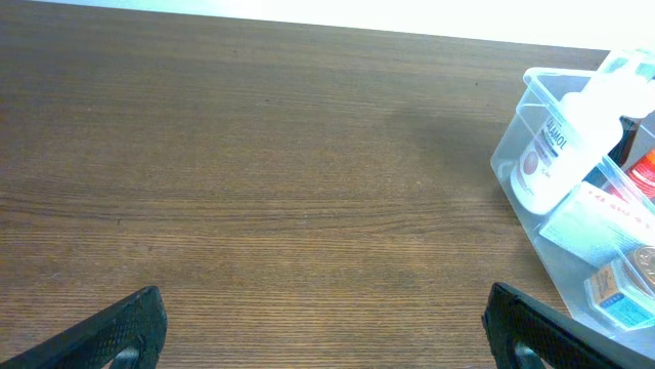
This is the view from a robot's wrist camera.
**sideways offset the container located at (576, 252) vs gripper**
0.178 m right

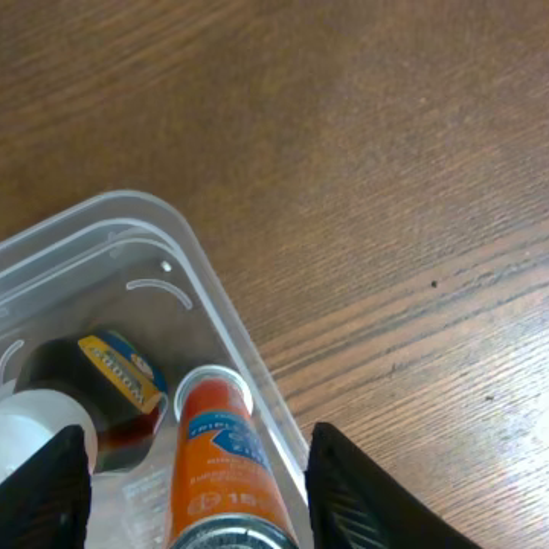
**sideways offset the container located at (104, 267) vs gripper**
0.045 m left

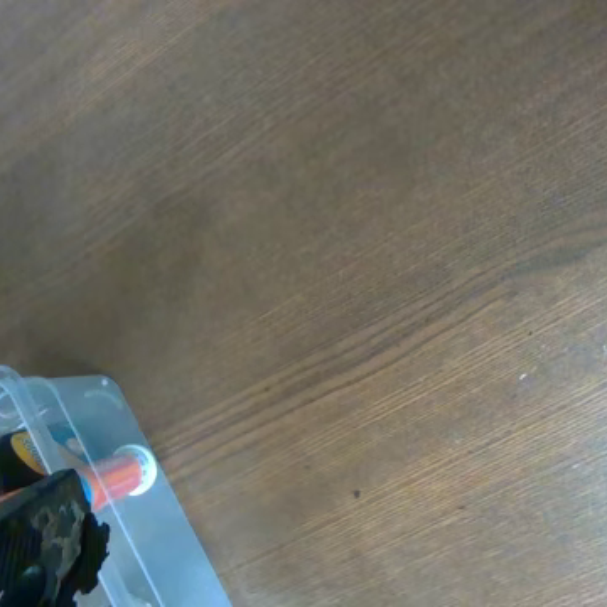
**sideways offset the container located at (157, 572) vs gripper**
0.116 m left

